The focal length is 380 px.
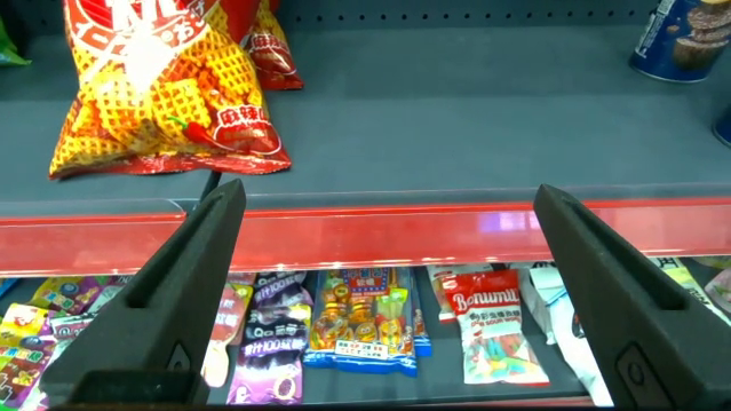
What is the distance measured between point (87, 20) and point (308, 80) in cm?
18.3

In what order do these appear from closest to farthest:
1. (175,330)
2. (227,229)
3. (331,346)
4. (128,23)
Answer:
(175,330) < (227,229) < (128,23) < (331,346)

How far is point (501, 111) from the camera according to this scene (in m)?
0.324

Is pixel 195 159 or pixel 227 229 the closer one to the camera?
pixel 227 229

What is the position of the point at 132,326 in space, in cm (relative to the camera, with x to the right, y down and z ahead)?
(-4.5, 2.4, 7.1)

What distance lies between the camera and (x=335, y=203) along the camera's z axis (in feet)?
0.822

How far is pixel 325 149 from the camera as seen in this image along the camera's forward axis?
0.945 ft

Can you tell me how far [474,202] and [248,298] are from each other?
476mm

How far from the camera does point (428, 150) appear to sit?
0.285 meters

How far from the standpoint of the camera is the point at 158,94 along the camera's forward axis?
0.228m

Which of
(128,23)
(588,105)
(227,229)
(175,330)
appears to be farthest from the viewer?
(588,105)

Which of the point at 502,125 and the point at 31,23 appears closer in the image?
the point at 502,125

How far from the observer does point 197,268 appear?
89 millimetres

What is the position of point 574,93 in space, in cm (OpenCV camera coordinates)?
(19.4, -10.4, 34.5)

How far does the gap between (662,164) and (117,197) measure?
1.253 ft

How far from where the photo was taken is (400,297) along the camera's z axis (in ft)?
2.013

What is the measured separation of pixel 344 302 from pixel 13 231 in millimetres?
447

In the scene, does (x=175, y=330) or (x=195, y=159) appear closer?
(x=175, y=330)

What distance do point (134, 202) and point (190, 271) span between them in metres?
0.191

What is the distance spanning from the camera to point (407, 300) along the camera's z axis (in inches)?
24.00

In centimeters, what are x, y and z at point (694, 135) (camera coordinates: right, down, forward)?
(26.2, -5.6, 29.5)

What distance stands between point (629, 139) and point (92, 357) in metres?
0.354

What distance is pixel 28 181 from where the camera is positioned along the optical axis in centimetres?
25.6
